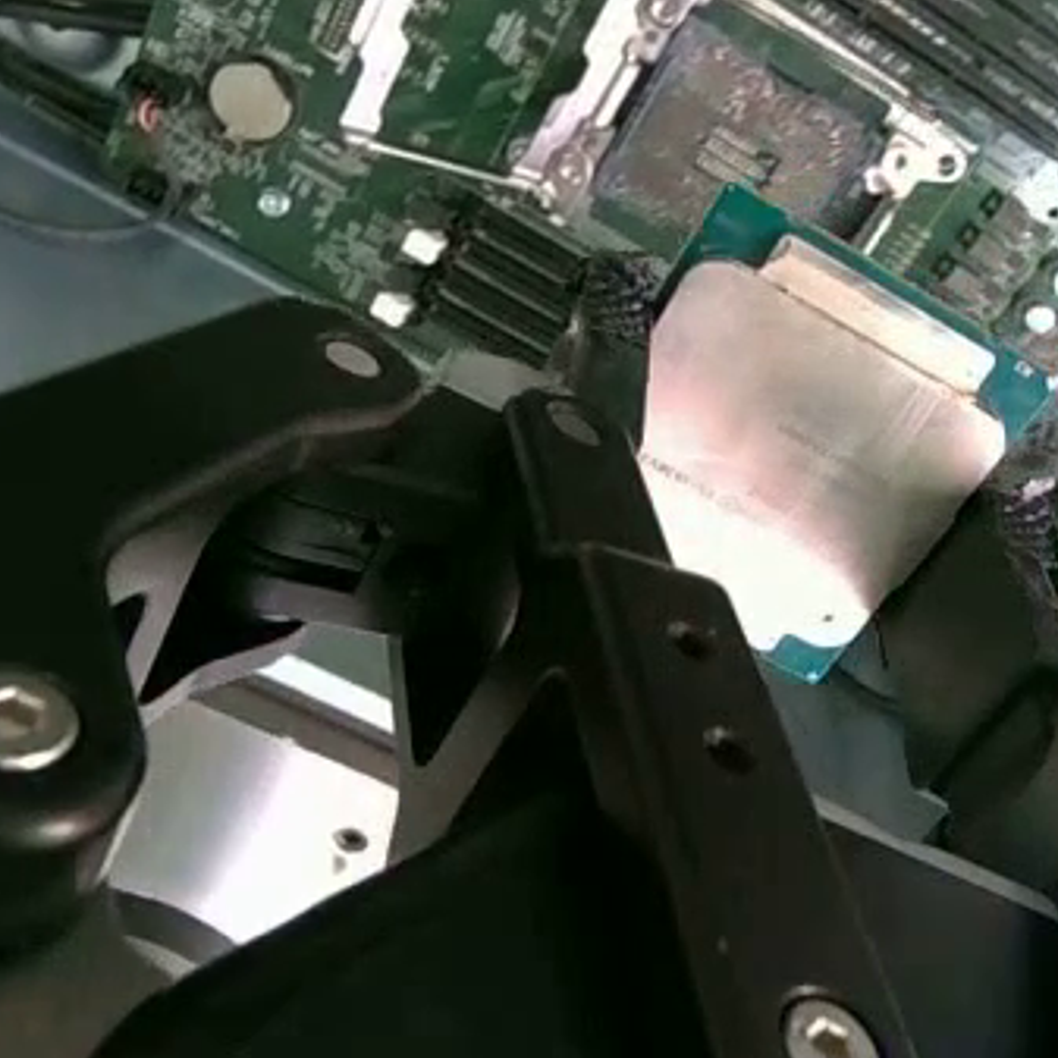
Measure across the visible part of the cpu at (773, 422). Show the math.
Real size ≈ 4.3 cm
Opposite edges: (650, 327), (933, 546)
Size in pixels = √((933 - 650)² + (546 - 327)²) = 358 px
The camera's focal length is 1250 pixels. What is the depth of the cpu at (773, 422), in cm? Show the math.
Depth = focal length · real size / size in pixels = 1250 · 4.3 / 358 = 15.0 cm
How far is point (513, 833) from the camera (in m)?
0.08
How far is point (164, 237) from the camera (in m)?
0.33
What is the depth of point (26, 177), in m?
0.31
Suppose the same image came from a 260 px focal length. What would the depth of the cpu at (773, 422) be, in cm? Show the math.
Depth = focal length · real size / size in pixels = 260 · 4.3 / 358 = 3.1 cm
